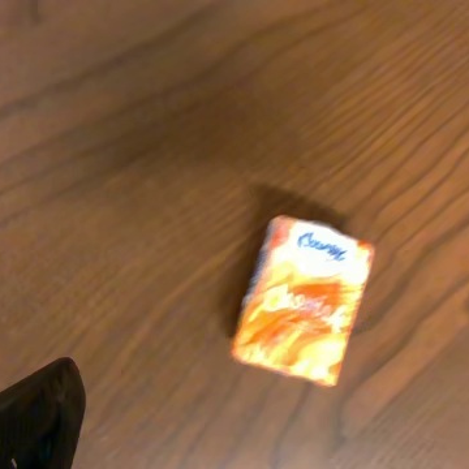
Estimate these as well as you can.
The orange bar wrapper measures 0.05 m across.
The orange bar wrapper appears at a camera distance of 0.21 m.
